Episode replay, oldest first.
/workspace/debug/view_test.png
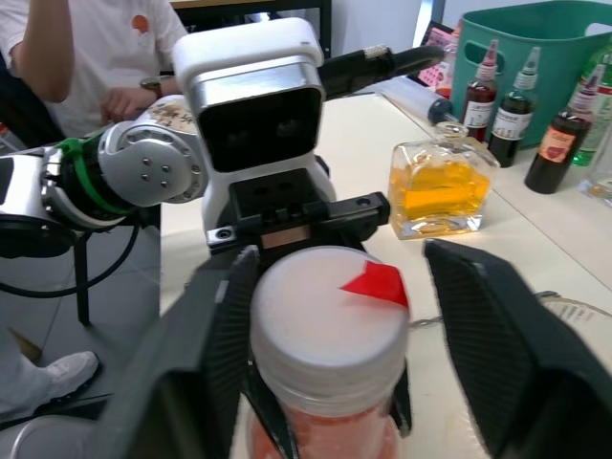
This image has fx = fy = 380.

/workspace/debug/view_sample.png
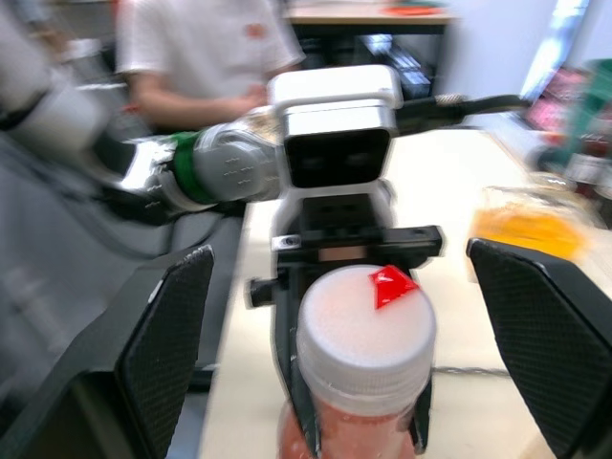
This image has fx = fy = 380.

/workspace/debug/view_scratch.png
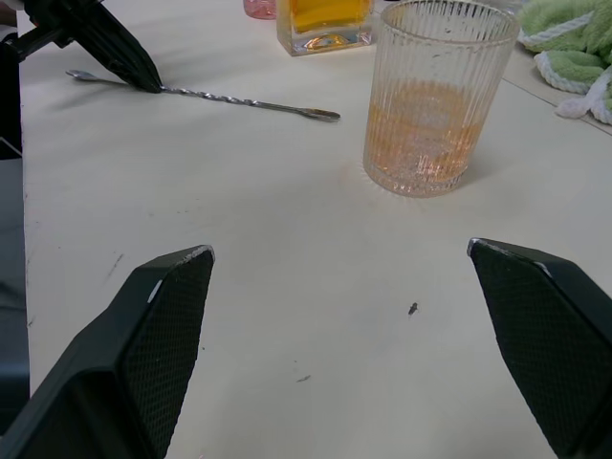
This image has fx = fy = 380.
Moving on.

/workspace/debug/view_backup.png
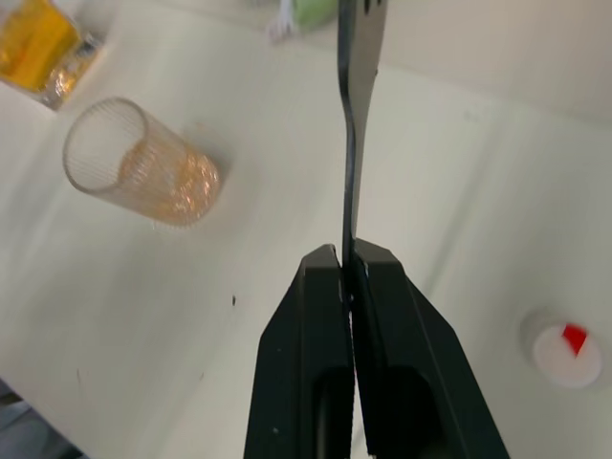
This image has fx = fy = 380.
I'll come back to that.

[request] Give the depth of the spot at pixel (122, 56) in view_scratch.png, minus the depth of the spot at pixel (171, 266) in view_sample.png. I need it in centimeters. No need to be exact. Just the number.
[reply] 22
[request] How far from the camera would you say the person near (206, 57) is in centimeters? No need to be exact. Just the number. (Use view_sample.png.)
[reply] 92
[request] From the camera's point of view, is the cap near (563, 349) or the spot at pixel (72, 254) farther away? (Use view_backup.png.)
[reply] spot at pixel (72, 254)
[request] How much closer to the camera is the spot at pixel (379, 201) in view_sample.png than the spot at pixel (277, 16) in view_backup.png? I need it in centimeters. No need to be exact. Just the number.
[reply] 17
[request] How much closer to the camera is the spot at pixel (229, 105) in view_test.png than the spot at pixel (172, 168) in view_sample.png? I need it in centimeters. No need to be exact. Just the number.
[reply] 20
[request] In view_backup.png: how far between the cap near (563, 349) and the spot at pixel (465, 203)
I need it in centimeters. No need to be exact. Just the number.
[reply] 11
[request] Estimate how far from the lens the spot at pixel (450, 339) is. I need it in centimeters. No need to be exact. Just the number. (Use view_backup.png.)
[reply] 7
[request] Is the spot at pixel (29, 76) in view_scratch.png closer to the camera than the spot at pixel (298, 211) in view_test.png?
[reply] No.
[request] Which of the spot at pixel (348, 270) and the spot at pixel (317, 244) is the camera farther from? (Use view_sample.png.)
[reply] spot at pixel (317, 244)
